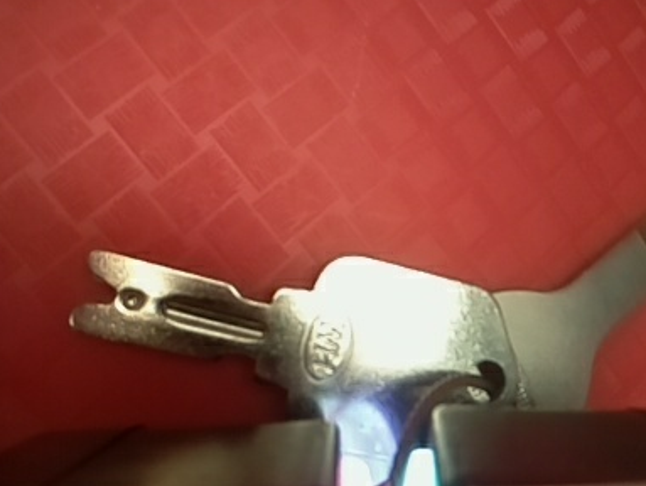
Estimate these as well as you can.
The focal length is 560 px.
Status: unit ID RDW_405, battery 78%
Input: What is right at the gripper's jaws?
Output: A silver key with a thin ring through it is right at the jaws.
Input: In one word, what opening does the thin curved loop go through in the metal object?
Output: Hole
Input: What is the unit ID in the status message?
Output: The unit ID is RDW_405.
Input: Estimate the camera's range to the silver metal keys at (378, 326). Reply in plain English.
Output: The silver metal keys at (378, 326) has a depth from the camera of 7.8 centimeters.
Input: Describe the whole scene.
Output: A silver metal key with an oval mark and a forked tip is seen close up against a red surface with a woven pattern. A thin ring runs through its head, and another silver piece shows behind it on the right. Dark gripper jaws are at the bottom edge, with a bright light between them.
